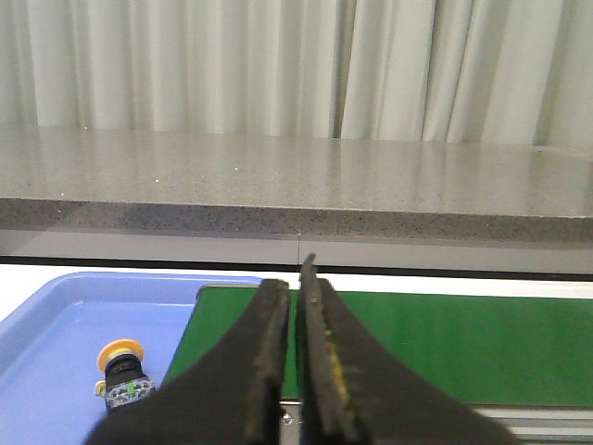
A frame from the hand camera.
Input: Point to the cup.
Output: not visible
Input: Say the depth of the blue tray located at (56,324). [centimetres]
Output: 48.9
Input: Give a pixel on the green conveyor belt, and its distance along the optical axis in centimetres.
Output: (446,342), 37.6 cm
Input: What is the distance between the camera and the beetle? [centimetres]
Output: not in this picture
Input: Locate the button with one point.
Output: (121,372)
